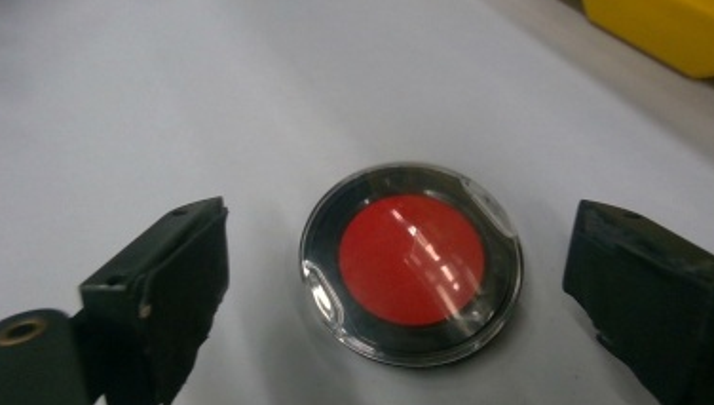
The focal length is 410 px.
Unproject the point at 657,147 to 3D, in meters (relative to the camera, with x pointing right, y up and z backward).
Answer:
(0.103, 0.019, -0.140)

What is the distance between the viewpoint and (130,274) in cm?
6.3

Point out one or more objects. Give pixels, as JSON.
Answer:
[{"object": "clear-rimmed black case", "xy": [409, 276]}]

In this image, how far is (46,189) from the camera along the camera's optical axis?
14.6cm

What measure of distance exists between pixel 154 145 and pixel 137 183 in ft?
0.058

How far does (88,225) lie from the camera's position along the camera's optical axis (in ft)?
0.446

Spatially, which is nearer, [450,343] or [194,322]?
[194,322]

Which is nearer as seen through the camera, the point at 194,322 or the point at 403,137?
the point at 194,322

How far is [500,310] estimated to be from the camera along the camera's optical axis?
0.348ft

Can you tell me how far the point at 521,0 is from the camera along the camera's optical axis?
19.2 cm

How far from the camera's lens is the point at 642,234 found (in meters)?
0.074

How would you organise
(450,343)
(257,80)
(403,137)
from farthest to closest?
(257,80) > (403,137) > (450,343)

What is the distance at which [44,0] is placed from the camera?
21.7 cm

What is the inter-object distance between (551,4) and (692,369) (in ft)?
0.576

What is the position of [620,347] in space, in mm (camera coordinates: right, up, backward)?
(50, -27, -78)

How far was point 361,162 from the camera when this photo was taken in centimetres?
14.4

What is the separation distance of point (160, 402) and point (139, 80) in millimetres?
151

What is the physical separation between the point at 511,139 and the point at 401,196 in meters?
0.050
